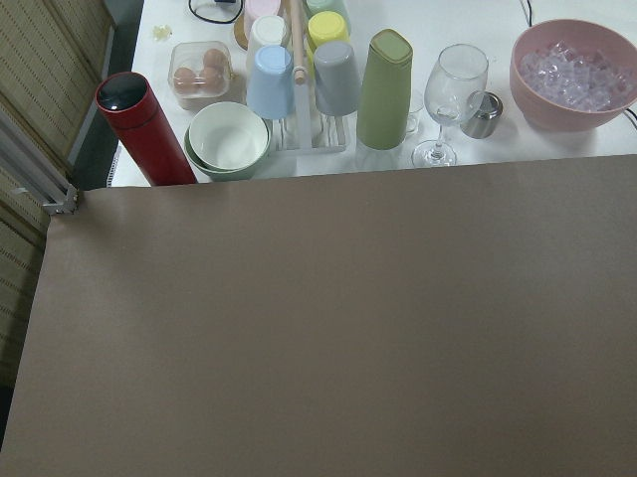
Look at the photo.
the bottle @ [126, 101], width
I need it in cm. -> I'd say 6.0 cm.
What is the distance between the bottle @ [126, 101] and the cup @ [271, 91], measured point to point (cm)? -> They're about 19.6 cm apart.
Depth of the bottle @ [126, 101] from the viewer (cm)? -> Roughly 54.0 cm from the viewpoint.
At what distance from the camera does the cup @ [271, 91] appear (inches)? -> Close to 25.5 in.
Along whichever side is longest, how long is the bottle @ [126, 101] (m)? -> Roughly 0.156 m.
